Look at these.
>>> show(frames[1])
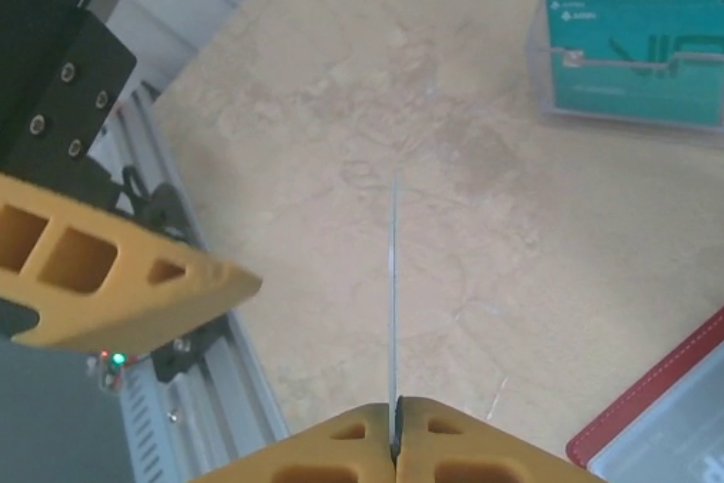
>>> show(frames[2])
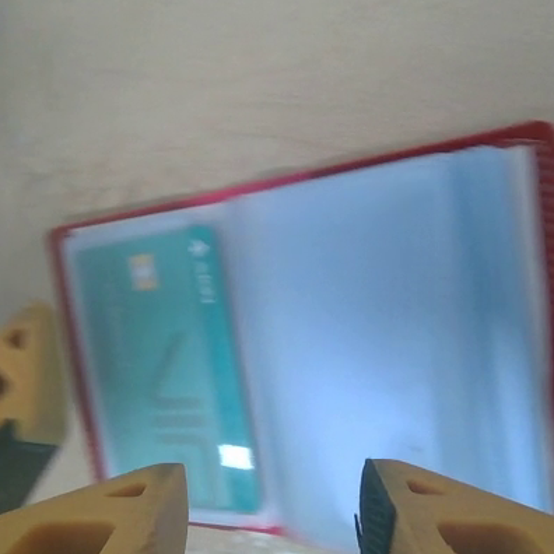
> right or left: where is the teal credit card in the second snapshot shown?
left
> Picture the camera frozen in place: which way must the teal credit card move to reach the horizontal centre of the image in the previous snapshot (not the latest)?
left
